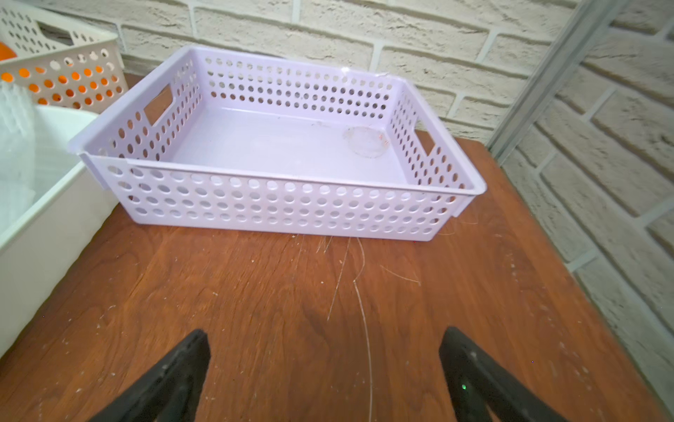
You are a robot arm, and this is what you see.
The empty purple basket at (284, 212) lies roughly 12 cm from the fingertips.
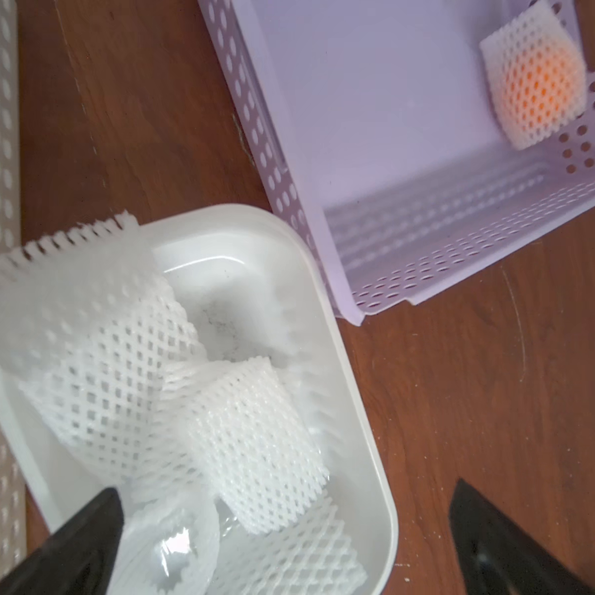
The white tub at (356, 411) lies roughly 11 cm from the fingertips.
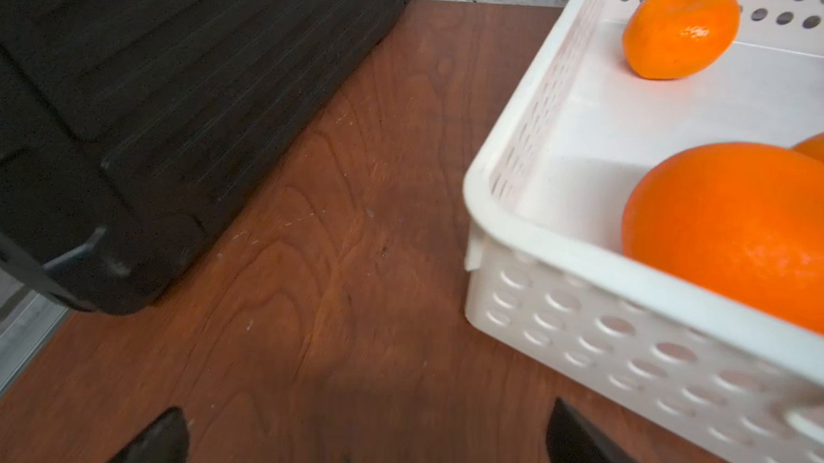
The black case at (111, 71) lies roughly 13 cm from the fingertips.
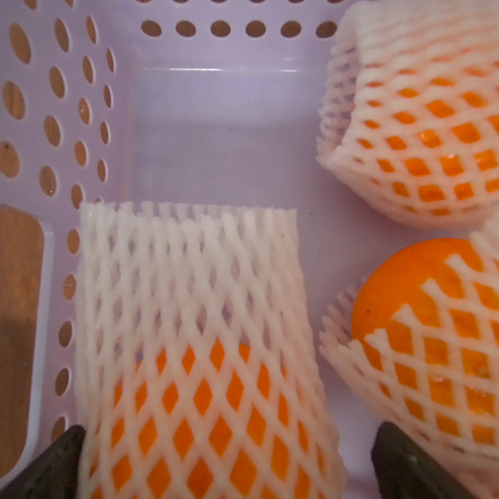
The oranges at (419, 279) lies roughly 7 cm from the fingertips.
